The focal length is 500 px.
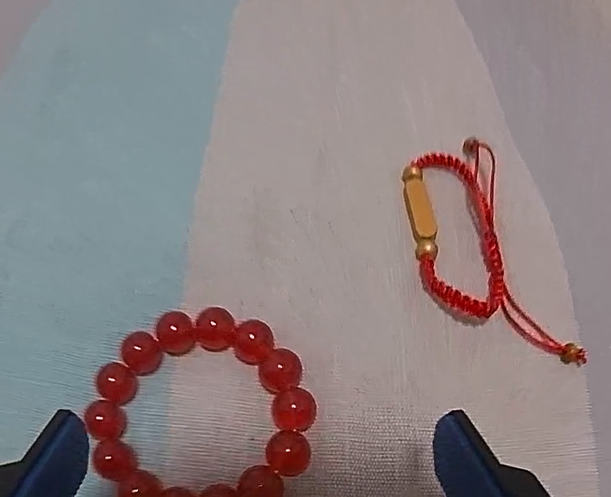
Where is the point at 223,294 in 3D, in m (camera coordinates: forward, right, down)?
(0.176, -0.029, 0.016)

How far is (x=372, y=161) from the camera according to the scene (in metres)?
0.213

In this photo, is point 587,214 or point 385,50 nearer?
point 587,214

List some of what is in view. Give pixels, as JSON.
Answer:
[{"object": "glossy red round-bead bracelet", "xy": [203, 417]}]

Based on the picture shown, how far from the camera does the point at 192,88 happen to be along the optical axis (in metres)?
0.242

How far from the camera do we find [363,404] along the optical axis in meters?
0.156

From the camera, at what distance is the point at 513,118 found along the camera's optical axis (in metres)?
0.234

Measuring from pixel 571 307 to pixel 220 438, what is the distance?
139mm

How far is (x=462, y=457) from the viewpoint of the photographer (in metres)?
0.101

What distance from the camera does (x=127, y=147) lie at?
0.717ft

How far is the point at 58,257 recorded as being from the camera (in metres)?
0.184

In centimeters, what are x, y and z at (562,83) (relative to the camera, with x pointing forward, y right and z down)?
(25.7, 15.3, -9.9)

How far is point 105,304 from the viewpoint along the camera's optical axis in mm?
173

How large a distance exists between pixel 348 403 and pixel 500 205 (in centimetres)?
10.6

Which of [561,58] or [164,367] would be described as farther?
[561,58]

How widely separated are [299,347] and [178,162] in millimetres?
100

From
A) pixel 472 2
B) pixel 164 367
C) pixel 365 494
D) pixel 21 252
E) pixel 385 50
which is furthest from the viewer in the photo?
pixel 472 2

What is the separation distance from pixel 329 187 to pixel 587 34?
0.253 meters
